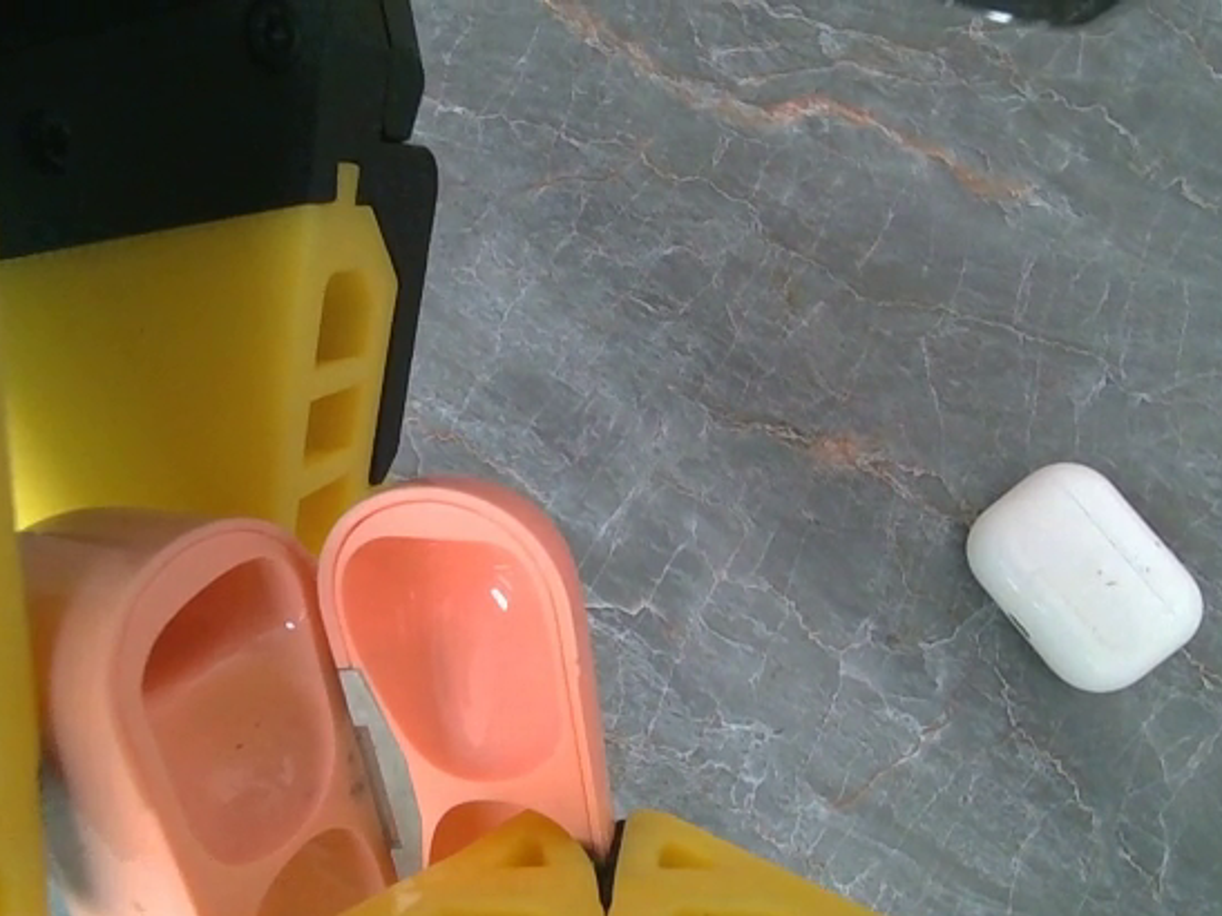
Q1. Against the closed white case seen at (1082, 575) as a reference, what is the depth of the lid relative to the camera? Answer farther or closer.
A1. Closer

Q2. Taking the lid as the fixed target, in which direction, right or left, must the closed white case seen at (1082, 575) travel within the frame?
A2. Left

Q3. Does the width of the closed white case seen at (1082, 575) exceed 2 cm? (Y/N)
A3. Y

